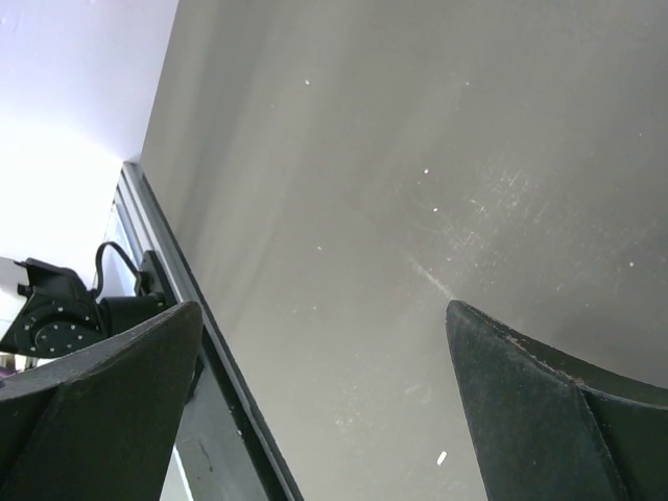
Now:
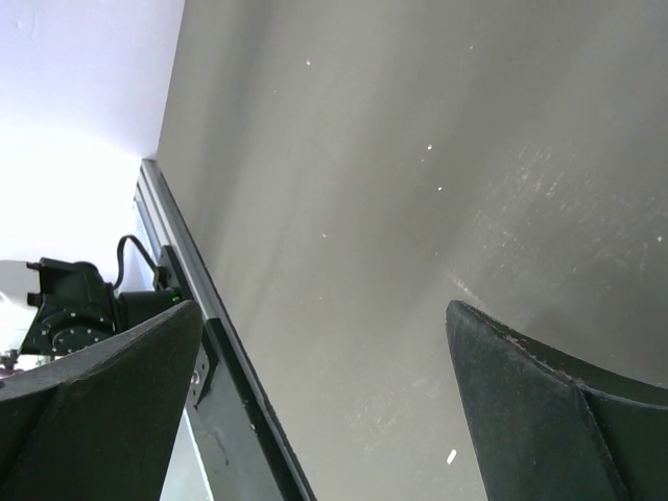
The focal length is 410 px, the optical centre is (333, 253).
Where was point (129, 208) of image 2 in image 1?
[108, 210]
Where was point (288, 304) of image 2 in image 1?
[280, 312]
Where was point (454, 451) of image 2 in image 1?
[444, 453]
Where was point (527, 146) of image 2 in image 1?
[517, 176]
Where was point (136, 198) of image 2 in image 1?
[115, 202]
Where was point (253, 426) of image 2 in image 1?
[239, 432]
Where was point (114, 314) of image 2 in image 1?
[97, 317]
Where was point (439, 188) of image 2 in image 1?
[435, 209]
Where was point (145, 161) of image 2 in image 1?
[127, 164]
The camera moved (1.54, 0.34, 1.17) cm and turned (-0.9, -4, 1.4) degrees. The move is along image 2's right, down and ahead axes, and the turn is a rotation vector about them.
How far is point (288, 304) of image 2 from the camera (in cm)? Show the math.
In image 1: (280, 312)
Lens distortion: small
Without the rotation = (280, 312) rotated by (0.9, 4, -1.4) degrees = (310, 306)
Parallax in x = 310 - 288 = 22 px
Pixels from centre = 310 - 333 = -23 px
Depth = (focal length * move right - pixels from centre * move ahead) / parallax = (410 * 1.54 - (-23) * 1.17) / 22 = (631.4 - (-26.91)) / 22 = 658.31 / 22 = 29.9 cm
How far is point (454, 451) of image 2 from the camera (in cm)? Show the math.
In image 1: (444, 453)
Lens distortion: small
Without the rotation = (444, 453) rotated by (0.9, 4, -1.4) degrees = (479, 446)
Parallax in x = 479 - 454 = 25 px
Pixels from centre = 479 - 333 = 146 px
Depth = (focal length * move right - pixels from centre * move ahead) / parallax = (410 * 1.54 - 146 * 1.17) / 25 = (631.4 - 170.82) / 25 = 460.58 / 25 = 18.4 cm
